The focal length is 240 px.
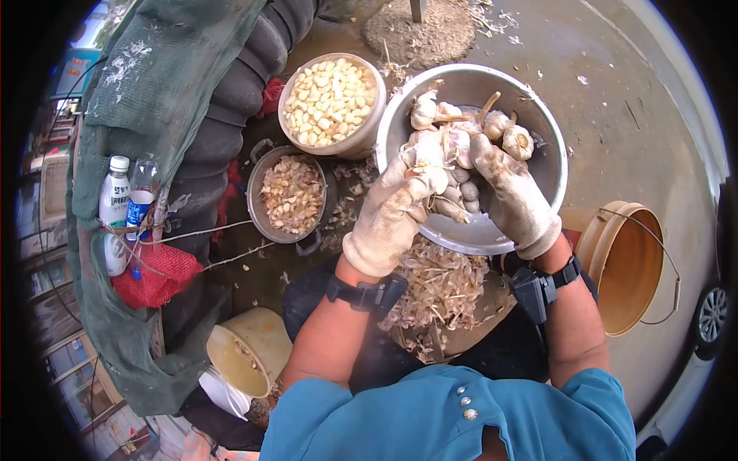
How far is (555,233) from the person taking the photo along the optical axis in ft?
0.62

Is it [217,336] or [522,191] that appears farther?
[217,336]

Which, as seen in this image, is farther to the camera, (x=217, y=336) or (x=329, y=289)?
(x=217, y=336)

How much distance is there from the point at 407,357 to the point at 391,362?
42 mm

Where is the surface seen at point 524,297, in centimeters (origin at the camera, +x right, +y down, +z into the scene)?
(15.6, 6.6, 20.9)

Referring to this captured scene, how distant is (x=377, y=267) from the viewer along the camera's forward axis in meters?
0.25

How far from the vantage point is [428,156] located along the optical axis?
9.39 inches

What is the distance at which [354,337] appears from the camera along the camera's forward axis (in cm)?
27.8

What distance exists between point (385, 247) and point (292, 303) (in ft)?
0.57

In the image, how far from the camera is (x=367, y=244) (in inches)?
9.53

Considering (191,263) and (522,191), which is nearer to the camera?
(522,191)

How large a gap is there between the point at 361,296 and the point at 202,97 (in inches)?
15.24

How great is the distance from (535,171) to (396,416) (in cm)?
43.8

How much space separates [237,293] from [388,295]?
35.31 inches

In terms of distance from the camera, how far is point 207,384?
2.242 feet

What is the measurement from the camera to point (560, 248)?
19.7 cm

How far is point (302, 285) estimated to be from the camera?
335 mm

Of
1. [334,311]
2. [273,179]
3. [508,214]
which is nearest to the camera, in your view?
[508,214]

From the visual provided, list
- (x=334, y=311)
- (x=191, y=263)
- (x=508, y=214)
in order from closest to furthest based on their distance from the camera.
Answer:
1. (x=508, y=214)
2. (x=334, y=311)
3. (x=191, y=263)

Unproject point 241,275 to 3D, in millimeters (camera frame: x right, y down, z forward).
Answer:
(-581, 174, 887)

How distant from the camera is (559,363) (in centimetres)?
21.2

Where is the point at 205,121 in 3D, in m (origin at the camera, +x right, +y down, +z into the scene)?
(-0.343, -0.228, 0.337)

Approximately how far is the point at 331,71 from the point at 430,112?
0.992 feet
